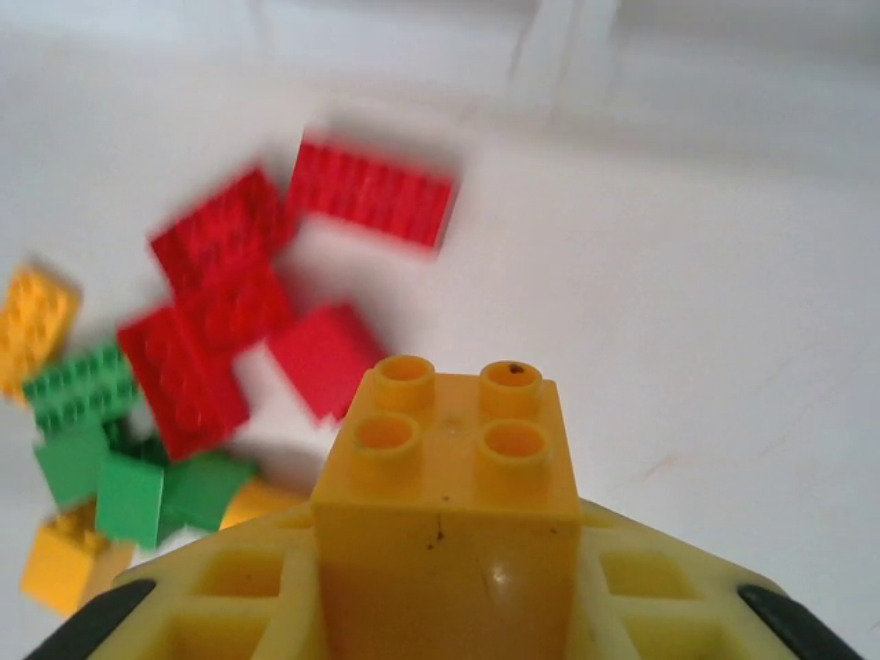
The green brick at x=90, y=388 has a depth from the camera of 24.7 centimeters.
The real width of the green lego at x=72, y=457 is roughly 2.9 centimeters.
